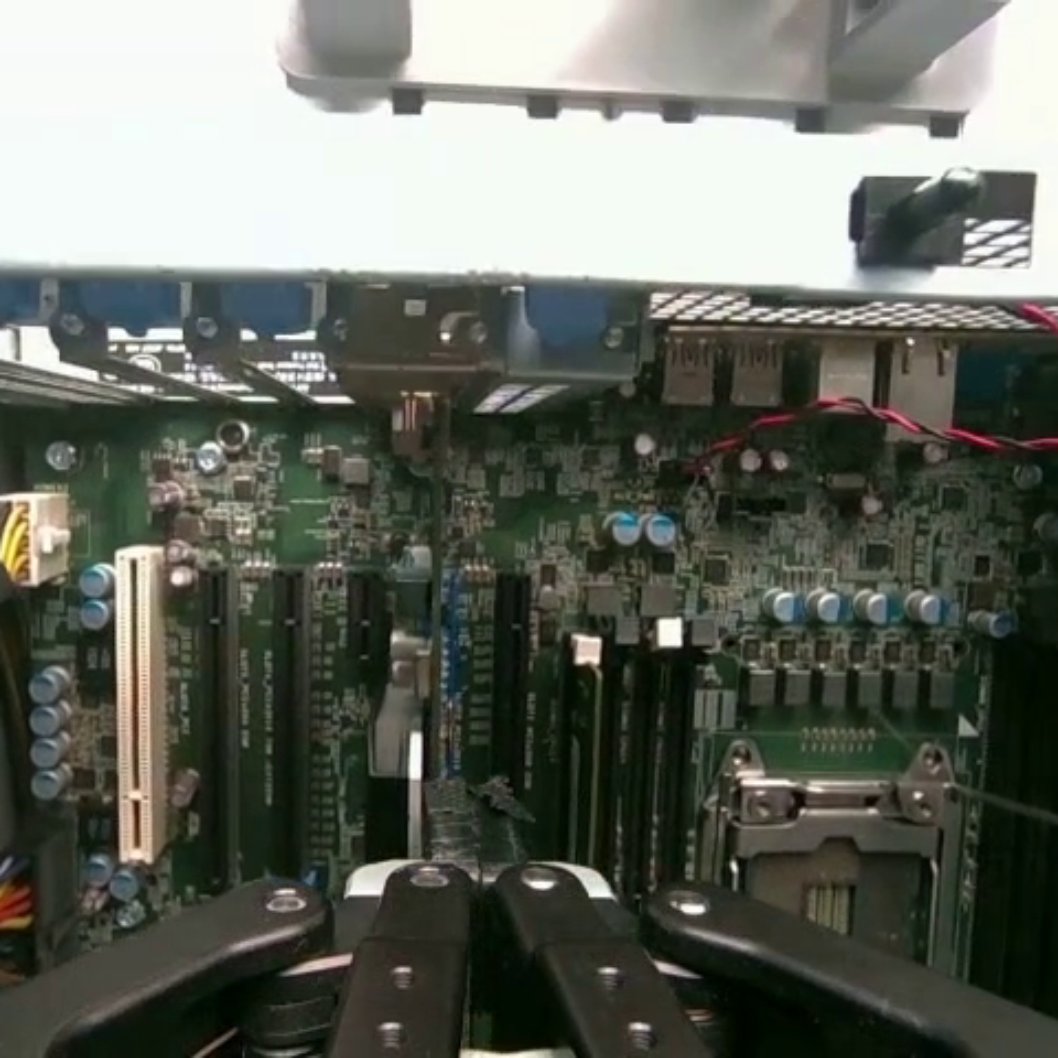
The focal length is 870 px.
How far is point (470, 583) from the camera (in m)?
0.243
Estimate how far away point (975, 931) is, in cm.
25.3
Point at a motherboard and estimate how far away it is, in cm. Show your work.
Location: (686, 627)
Endpoints: (34, 629), (990, 658)
Size in pixels = √((990 − 34)² + (658 − 629)²) = 956 px
True size ≈ 27.3 cm
Depth = focal length × true size / size in pixels = 870 × 27.3 / 956 = 24.8 cm
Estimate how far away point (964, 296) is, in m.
0.092
